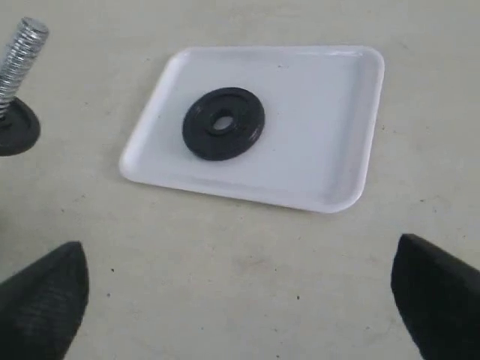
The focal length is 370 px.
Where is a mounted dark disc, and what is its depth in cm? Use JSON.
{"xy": [223, 123], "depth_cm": 40.4}
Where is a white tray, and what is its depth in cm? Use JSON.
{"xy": [317, 91], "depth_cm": 39.2}
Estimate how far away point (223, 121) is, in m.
0.405
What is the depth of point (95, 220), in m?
0.394
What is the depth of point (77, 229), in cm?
39.5
